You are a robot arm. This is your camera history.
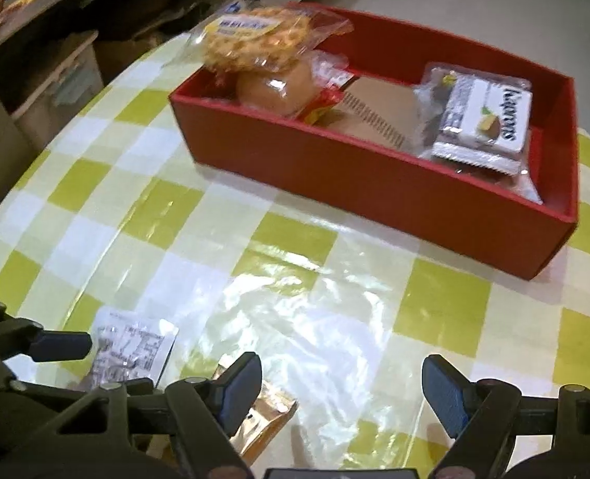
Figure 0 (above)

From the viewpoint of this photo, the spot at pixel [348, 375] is 21.3 cm away.
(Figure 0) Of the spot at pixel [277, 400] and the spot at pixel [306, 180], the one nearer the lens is the spot at pixel [277, 400].
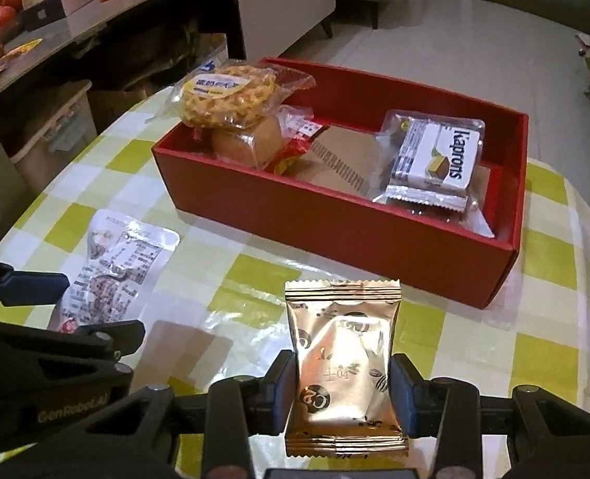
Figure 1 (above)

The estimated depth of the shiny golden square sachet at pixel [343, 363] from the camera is 14.0 cm.
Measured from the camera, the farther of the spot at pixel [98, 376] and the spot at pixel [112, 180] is the spot at pixel [112, 180].
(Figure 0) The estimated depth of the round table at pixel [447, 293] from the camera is 23.3 cm.
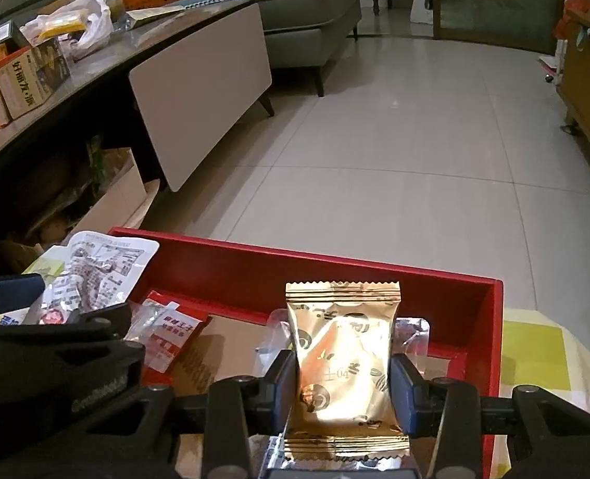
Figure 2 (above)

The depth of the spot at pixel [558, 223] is 67.3 cm.
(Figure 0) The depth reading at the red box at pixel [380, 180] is 22.9 cm.
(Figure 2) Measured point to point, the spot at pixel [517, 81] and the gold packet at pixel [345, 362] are 160.3 cm apart.
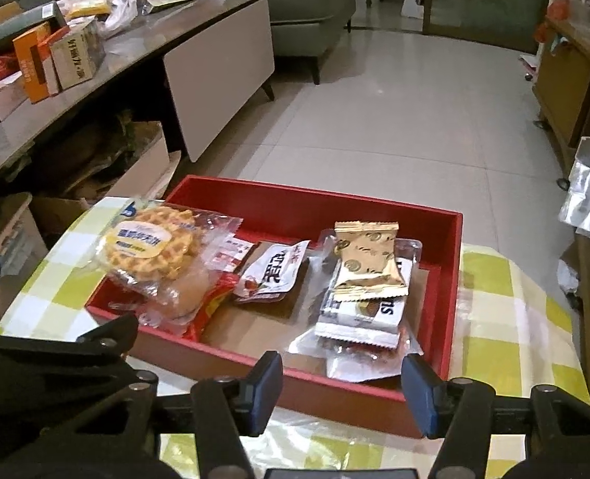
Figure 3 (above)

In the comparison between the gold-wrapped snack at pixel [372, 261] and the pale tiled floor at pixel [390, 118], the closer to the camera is the gold-wrapped snack.
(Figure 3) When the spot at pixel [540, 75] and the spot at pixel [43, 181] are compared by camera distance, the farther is the spot at pixel [540, 75].
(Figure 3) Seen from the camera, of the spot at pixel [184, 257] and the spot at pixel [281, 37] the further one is the spot at pixel [281, 37].
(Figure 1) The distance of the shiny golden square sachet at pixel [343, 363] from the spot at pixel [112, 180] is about 35.4 cm.
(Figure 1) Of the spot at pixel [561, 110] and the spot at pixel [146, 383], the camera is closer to the spot at pixel [146, 383].
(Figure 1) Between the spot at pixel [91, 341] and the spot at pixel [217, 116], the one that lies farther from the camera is the spot at pixel [217, 116].
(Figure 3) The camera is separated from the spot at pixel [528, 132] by 107.6 cm.
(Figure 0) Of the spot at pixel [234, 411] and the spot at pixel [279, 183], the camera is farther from the spot at pixel [279, 183].
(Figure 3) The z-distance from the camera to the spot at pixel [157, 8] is 102.9 cm.
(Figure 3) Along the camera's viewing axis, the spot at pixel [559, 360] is 30.2 cm out.
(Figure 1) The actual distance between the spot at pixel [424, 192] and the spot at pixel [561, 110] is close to 103.2 cm.
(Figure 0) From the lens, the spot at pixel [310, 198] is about 28.2 cm away.
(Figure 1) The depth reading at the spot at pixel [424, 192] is 26.2 cm.
